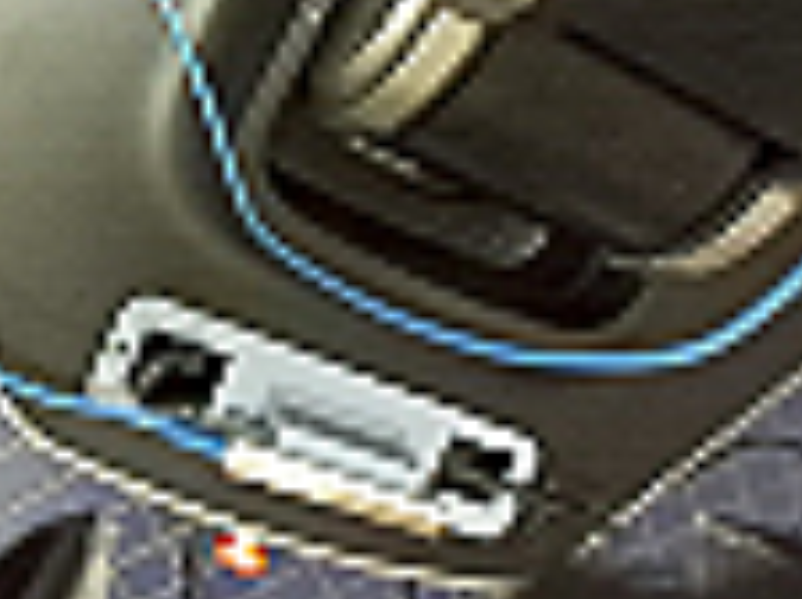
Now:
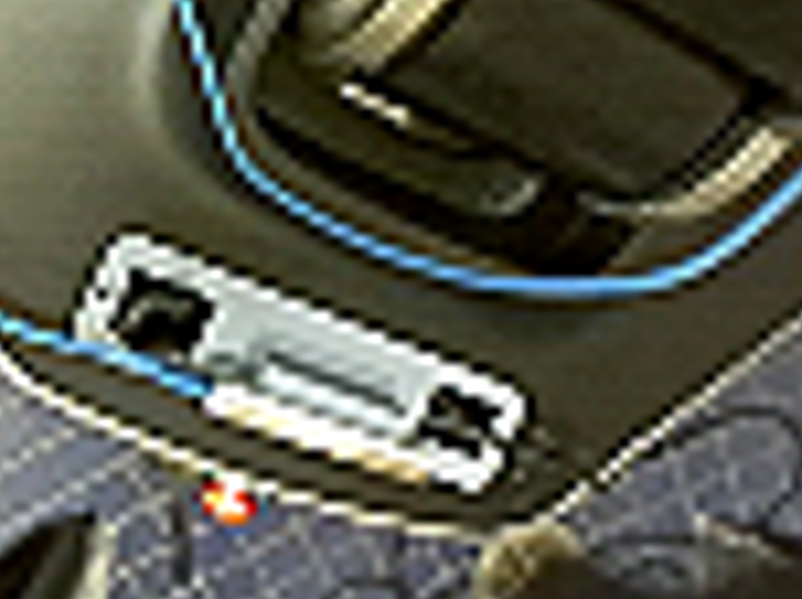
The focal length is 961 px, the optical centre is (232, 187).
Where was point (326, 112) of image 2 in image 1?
[336, 166]
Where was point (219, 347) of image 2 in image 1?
[230, 402]
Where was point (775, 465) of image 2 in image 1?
[786, 494]
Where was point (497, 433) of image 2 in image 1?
[511, 486]
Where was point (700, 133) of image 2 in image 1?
[712, 189]
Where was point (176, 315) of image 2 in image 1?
[187, 372]
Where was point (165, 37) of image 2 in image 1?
[176, 100]
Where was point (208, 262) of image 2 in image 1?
[216, 315]
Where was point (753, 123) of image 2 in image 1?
[765, 178]
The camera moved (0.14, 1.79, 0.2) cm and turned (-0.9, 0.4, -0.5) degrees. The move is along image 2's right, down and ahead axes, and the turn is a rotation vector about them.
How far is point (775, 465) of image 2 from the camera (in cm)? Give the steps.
Match in image 1: (786, 494)
Lens distortion: small
Without the rotation = (786, 494) rotated by (0.9, -0.4, 0.5) degrees = (772, 481)
Shift in y = 481 - 465 = 16 px
Pixels from centre = 481 - 187 = 294 px
Depth = (focal length × move down - pixels from centre × move ahead) / shift = (961 × 1.79 - 294 × 0.2) / 16 = (1720.19 - 58.8) / 16 = 1661.39 / 16 = 103.8 cm
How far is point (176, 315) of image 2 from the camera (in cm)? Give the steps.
Match in image 1: (187, 372)
Lens distortion: small
Without the rotation = (187, 372) rotated by (0.9, -0.4, 0.5) degrees = (179, 356)
Shift in y = 356 - 315 = 41 px
Pixels from centre = 356 - 187 = 169 px
Depth = (focal length × move down - pixels from centre × move ahead) / shift = (961 × 1.79 - 169 × 0.2) / 41 = (1720.19 - 33.8) / 41 = 1686.39 / 41 = 41.1 cm
